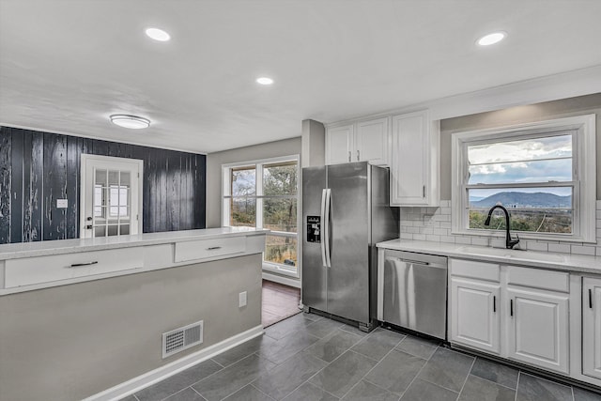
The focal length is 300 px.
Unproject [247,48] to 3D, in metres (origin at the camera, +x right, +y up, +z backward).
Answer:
(-0.37, 1.07, -2.10)

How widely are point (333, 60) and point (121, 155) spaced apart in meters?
4.53

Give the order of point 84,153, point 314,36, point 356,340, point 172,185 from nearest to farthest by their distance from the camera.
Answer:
1. point 314,36
2. point 356,340
3. point 84,153
4. point 172,185

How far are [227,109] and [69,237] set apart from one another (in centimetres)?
347

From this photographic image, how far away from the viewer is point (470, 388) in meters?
2.19

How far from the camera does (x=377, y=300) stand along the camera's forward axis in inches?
127

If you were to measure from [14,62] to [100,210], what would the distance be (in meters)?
3.20

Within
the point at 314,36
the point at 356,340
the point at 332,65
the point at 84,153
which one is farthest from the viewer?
the point at 84,153

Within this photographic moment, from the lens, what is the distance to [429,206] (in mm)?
3260

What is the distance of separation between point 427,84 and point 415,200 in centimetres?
120

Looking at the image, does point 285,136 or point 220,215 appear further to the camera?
point 220,215

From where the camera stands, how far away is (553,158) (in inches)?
110

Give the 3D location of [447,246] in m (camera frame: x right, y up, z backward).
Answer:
(1.53, -0.48, -3.12)

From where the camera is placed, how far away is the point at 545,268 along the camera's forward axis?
2309 millimetres

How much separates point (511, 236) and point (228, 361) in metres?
2.92

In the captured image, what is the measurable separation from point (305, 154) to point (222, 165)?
2929mm

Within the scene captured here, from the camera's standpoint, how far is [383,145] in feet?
11.5

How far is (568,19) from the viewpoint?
1.76 meters

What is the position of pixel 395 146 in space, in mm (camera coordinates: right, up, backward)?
(1087, 610, -3414)

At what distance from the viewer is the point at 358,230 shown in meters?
3.21

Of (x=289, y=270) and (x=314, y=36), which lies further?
(x=289, y=270)

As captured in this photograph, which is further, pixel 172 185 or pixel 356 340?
pixel 172 185

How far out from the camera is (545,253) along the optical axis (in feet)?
9.07
